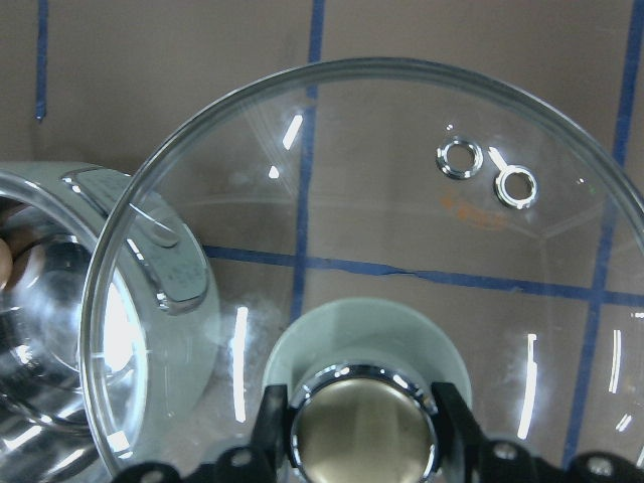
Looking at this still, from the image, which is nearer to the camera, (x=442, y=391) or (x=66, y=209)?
(x=442, y=391)

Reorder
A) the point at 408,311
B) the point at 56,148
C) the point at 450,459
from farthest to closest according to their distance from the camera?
1. the point at 56,148
2. the point at 408,311
3. the point at 450,459

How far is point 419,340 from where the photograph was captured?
0.515 feet

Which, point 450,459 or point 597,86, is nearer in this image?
point 450,459

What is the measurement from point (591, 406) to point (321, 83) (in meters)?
0.340

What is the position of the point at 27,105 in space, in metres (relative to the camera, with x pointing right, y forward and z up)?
(-0.263, 0.413, 0.121)

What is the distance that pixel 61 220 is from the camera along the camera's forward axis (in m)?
0.279

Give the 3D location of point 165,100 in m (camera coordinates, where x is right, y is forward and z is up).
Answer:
(-0.133, 0.394, 0.119)

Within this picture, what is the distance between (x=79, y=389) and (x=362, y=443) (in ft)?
1.107

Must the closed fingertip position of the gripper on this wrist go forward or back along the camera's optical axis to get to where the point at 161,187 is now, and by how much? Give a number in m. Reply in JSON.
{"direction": "forward", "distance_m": 0.040}

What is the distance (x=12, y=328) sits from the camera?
38.0 cm

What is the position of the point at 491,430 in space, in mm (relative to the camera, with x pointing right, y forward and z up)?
(137, 384, -155)

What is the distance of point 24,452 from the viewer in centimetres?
34.5

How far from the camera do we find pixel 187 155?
19.5 cm

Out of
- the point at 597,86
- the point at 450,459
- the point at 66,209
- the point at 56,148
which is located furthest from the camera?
the point at 56,148

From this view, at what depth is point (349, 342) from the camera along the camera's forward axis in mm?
152

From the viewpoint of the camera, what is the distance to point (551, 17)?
1.129ft

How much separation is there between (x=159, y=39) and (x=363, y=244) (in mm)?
240

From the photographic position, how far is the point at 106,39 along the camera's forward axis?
0.396 metres

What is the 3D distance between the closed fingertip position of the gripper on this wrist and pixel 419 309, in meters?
0.231

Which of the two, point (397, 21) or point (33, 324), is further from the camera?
point (33, 324)

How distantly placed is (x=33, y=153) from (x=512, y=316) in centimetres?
43.4

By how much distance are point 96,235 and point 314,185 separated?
0.169 meters

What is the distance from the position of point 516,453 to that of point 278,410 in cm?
6.5

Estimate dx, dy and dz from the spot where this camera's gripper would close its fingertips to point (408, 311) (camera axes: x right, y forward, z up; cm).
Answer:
(1.7, 0.2, 3.3)

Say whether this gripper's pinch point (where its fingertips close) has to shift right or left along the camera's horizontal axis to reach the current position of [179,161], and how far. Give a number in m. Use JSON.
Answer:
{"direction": "left", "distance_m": 0.072}

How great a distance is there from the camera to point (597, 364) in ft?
1.201
